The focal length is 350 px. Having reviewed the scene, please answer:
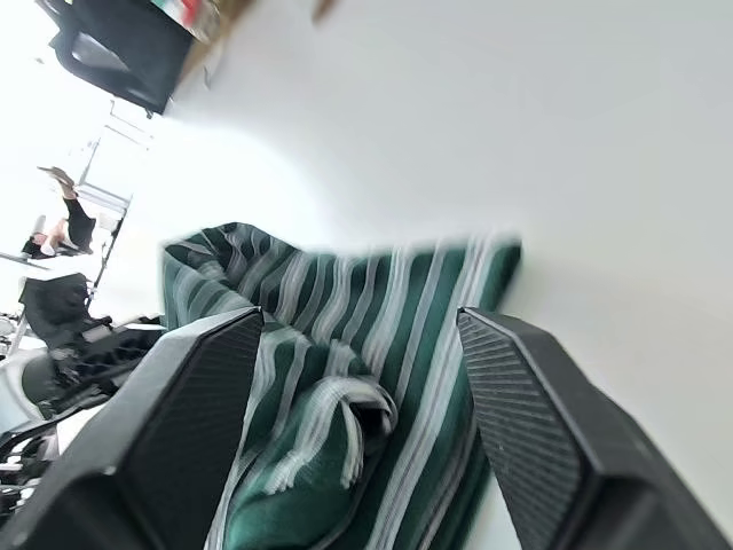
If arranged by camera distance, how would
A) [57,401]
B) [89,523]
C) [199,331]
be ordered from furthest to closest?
1. [57,401]
2. [199,331]
3. [89,523]

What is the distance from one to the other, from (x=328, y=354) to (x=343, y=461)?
0.05m

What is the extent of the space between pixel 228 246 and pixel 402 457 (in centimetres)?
20.8

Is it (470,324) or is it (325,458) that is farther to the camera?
(325,458)

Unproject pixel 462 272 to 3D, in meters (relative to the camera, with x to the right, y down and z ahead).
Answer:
(0.041, -0.010, 0.147)

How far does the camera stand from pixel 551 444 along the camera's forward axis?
56 mm

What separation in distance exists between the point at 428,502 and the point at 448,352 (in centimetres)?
5.4

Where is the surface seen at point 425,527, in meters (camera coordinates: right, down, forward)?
(0.021, 0.082, 0.123)

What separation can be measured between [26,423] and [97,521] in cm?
35.6

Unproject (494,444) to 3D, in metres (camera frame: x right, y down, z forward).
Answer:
(0.030, 0.034, 0.080)

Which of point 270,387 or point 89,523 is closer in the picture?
point 89,523

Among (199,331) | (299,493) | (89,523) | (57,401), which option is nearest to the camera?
(89,523)

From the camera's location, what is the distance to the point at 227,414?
77 millimetres

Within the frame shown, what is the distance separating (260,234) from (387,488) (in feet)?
0.66

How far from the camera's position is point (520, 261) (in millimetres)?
134

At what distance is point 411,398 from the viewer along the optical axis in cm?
14.3

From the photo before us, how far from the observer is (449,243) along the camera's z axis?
0.16 meters

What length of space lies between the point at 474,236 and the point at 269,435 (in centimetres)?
12.4

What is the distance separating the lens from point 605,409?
0.06m

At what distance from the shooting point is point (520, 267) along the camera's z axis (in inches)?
5.23

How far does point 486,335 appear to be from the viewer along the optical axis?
82mm

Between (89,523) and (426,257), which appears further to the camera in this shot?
(426,257)

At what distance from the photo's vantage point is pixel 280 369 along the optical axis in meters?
0.16
